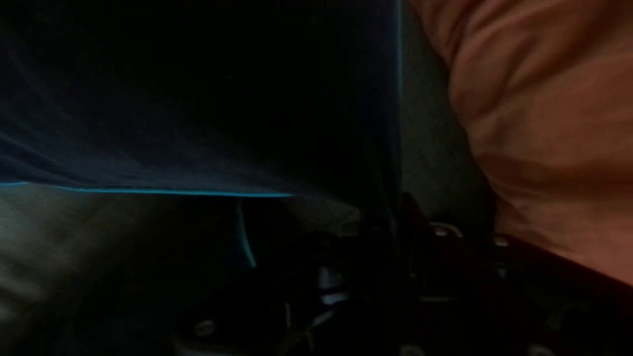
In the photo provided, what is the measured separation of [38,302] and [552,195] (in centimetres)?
55.3

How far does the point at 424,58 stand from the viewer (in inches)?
13.66

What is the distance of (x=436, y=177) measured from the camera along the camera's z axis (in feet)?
1.301

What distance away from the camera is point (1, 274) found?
419 millimetres

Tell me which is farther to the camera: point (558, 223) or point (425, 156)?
point (425, 156)

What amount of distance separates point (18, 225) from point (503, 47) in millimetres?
501

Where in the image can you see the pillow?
(222, 99)

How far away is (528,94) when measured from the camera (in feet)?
0.809

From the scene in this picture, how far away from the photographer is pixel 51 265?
0.421m

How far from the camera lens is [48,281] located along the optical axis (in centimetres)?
42.8

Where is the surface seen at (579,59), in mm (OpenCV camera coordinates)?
(154, -71, 215)

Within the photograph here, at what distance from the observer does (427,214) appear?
414 millimetres

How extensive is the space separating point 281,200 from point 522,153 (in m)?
0.242

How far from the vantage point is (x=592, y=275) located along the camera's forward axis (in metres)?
0.103

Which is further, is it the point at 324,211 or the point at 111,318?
the point at 324,211

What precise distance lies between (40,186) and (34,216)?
0.038m

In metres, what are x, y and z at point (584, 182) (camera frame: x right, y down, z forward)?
(0.178, 0.002, 0.244)

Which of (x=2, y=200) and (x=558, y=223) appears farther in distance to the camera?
(x=2, y=200)
